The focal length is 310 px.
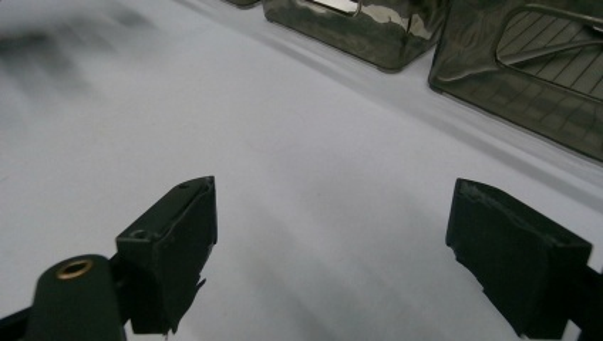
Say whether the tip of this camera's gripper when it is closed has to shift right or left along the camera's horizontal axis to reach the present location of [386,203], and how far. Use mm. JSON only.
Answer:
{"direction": "right", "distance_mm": 33}

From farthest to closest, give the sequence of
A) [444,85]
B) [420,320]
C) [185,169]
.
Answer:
[444,85]
[185,169]
[420,320]

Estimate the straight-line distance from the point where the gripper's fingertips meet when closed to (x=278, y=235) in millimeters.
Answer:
45

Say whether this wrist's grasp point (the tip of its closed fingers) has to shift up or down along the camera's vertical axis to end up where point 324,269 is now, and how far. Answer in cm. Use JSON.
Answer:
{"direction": "down", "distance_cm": 3.6}

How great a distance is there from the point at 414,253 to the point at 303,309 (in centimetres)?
5.3

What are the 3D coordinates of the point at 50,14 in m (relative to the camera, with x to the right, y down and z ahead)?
(-0.277, -0.172, 0.340)

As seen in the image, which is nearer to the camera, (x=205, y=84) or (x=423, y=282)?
(x=423, y=282)

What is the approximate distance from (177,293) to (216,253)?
2.96 inches

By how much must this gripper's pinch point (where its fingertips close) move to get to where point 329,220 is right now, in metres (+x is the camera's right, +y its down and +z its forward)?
(0.004, 0.017, 0.035)

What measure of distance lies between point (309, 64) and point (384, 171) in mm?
115

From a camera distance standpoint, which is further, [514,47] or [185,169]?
[514,47]

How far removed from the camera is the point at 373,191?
156 millimetres

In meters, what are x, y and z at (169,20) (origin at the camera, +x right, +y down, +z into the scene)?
(-0.132, -0.151, 0.308)

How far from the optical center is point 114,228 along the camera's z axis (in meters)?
0.154

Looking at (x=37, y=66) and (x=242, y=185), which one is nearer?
(x=242, y=185)

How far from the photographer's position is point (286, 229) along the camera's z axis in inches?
5.75

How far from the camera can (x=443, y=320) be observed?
0.379 ft

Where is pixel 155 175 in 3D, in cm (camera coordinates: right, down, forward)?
(-8.3, 0.3, 17.5)

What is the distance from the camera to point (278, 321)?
12.0 centimetres

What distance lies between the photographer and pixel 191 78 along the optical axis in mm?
237

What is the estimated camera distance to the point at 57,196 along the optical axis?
171mm

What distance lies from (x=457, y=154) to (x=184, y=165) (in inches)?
6.02

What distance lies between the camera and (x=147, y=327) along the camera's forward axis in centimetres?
6.4

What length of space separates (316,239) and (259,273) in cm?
2.9

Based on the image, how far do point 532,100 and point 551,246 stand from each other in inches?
5.40

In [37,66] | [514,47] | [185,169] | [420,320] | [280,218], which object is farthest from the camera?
[37,66]

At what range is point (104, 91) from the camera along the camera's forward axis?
23.5cm
